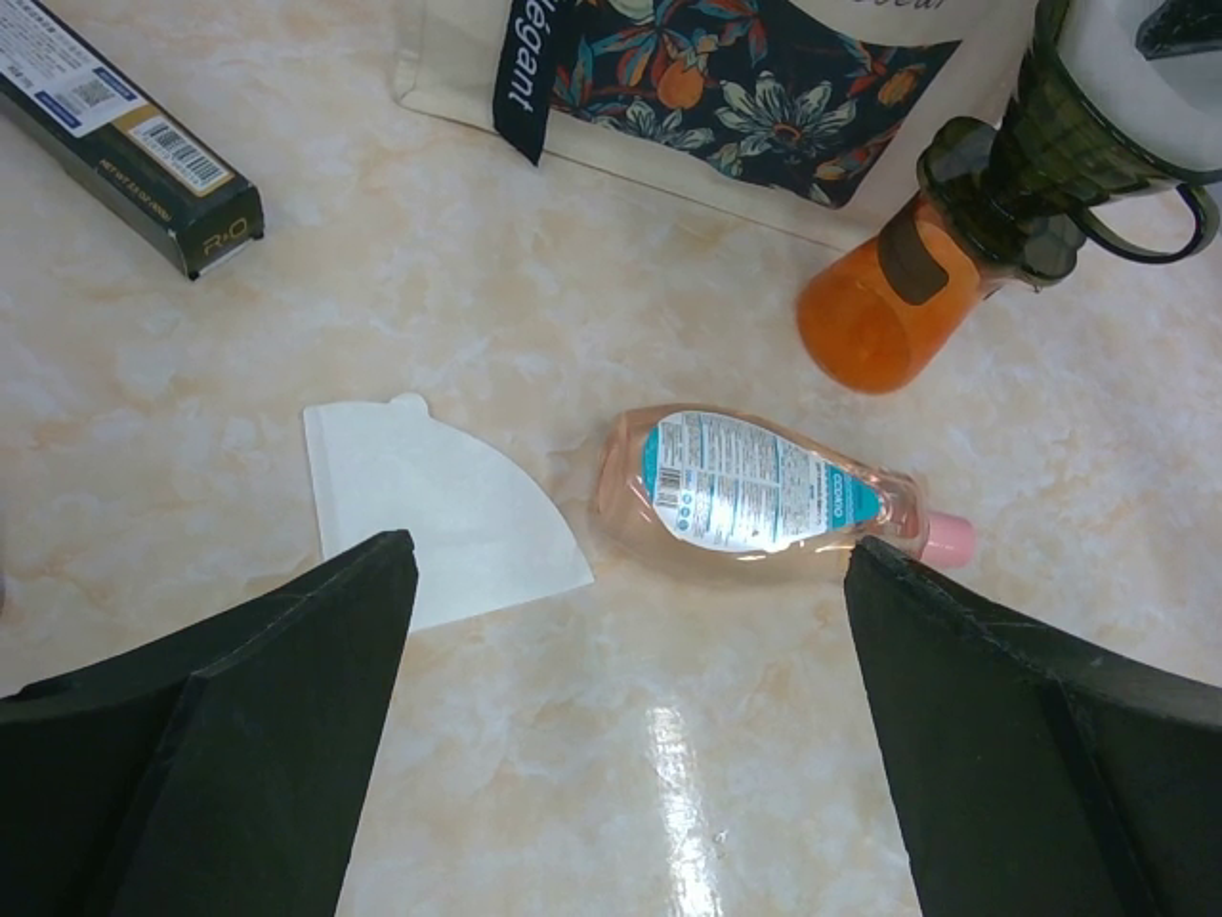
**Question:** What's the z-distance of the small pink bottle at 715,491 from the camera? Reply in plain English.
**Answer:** Seen from the camera, the small pink bottle at 715,491 lies at a depth of 0.346 meters.

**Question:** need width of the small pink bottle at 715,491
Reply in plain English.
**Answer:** The small pink bottle at 715,491 is roughly 0.075 meters across.

